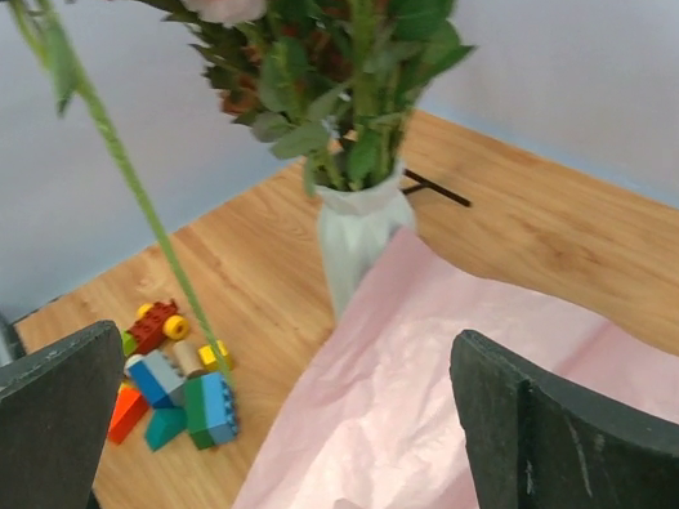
**Question:** So how far is the spot at (151, 115) from the spot at (329, 213)? Measure in centimeters. Use a full sentence.
**Answer:** In the real scene, the spot at (151, 115) and the spot at (329, 213) are separated by 44.8 centimetres, point to point.

**Question:** For the spot at (151, 115) and the spot at (329, 213), how much farther from the camera is the first? Measure in centimeters. Use a full sentence.
**Answer:** Along the optical axis, the spot at (151, 115) is offset behind the spot at (329, 213) by 33.1 centimetres.

**Question:** Is the spot at (546, 66) at a shallower depth than the spot at (12, 478)?
**Answer:** Nope.

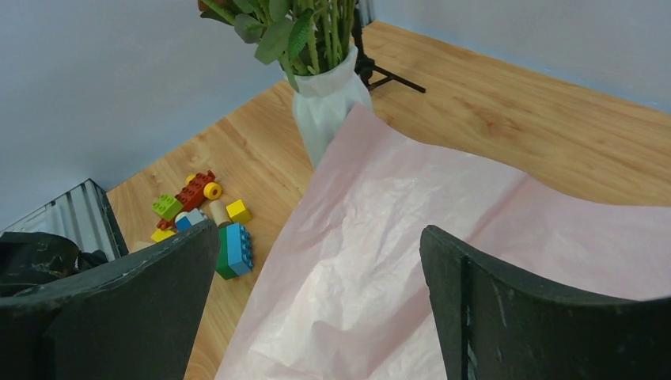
**Question:** So how far is the spot at (395, 125) from the spot at (174, 134)? Measure in centimeters. Use a full sentence.
**Answer:** In the real scene, the spot at (395, 125) and the spot at (174, 134) are separated by 47.2 centimetres, point to point.

**Question:** For the spot at (395, 125) and the spot at (30, 286), how much farther from the camera is the first? Measure in centimeters. Use a full sentence.
**Answer:** Along the optical axis, the spot at (395, 125) is offset behind the spot at (30, 286) by 21.8 centimetres.

**Question:** Is the spot at (517, 278) at a shallower depth than the spot at (174, 134)?
**Answer:** Yep.

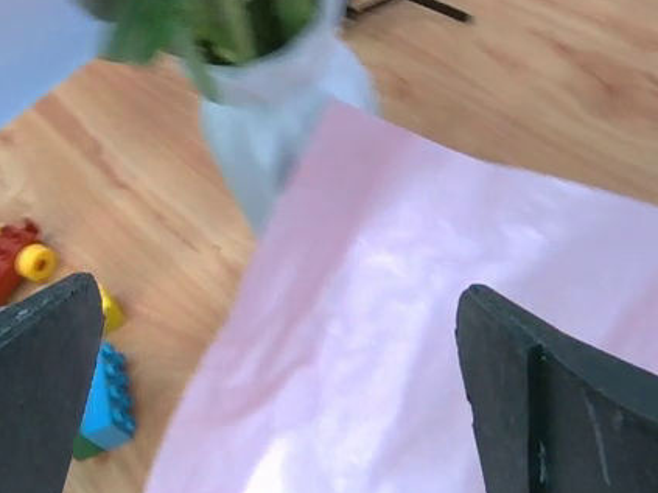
**Question:** So how far is the spot at (143, 363) from the spot at (459, 470)? Measure in centimeters. Use a full sentence.
**Answer:** In the real scene, the spot at (143, 363) and the spot at (459, 470) are separated by 23.8 centimetres, point to point.

**Question:** For the spot at (47, 139) and the spot at (525, 89), how much farther from the camera is the first? Measure in centimeters. Use a full sentence.
**Answer:** Along the optical axis, the spot at (47, 139) is offset behind the spot at (525, 89) by 8.4 centimetres.

**Question:** Is the spot at (105, 364) at a shallower depth than the spot at (25, 347)?
**Answer:** Nope.

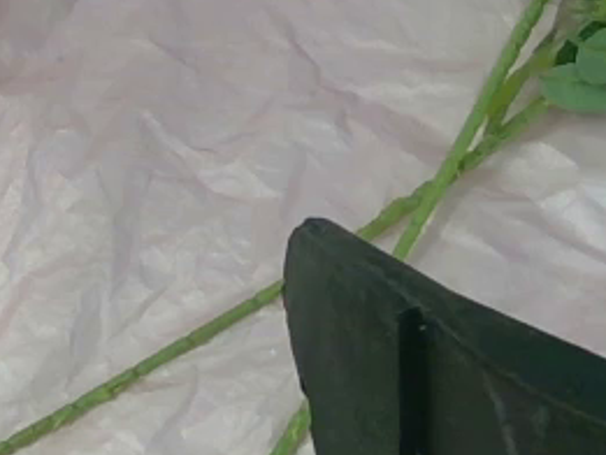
**Question:** So how far is the spot at (3, 421) from the spot at (26, 446)? Measure in centimeters. Use a full sentence.
**Answer:** In the real scene, the spot at (3, 421) and the spot at (26, 446) are separated by 1.3 centimetres, point to point.

**Question:** For the spot at (26, 446) and the spot at (446, 367), how much farther from the camera is the first? Measure in centimeters. Use a full sentence.
**Answer:** Along the optical axis, the spot at (26, 446) is offset behind the spot at (446, 367) by 25.9 centimetres.

